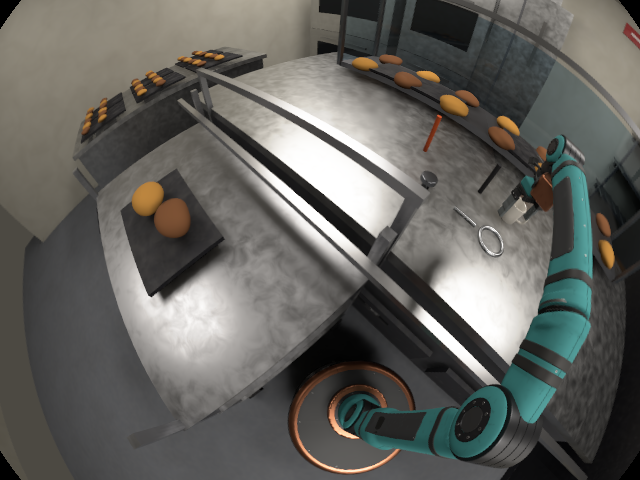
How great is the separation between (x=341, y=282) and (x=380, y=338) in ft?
3.171

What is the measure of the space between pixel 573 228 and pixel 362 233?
55.0 centimetres

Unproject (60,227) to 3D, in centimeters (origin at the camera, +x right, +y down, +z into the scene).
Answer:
(-349.3, -16.8, 167.4)

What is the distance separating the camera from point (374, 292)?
43.11 inches

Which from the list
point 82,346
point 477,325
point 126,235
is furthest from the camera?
point 82,346

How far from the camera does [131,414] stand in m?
0.938

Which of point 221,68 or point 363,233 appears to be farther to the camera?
point 221,68

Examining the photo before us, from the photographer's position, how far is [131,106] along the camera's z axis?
1189mm

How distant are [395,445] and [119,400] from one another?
1962 mm

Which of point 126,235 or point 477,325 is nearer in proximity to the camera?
point 477,325

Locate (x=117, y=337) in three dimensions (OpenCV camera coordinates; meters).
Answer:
(-1.613, 0.776, 1.220)

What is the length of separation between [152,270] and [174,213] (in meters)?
0.196

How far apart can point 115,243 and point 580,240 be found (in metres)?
1.291

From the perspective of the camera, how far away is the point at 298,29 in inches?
99.44

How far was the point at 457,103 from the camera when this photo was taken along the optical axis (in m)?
0.928

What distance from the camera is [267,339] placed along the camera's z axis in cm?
55.4

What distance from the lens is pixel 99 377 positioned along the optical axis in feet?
3.331

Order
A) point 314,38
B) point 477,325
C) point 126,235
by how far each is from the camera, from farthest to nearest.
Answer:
1. point 314,38
2. point 126,235
3. point 477,325

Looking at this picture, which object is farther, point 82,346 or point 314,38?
point 314,38

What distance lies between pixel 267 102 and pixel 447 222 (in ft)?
2.225

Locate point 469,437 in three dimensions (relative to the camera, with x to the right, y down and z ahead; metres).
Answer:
(0.191, 0.252, 0.172)

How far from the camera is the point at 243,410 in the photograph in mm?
1108

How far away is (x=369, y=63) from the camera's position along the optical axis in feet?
3.730
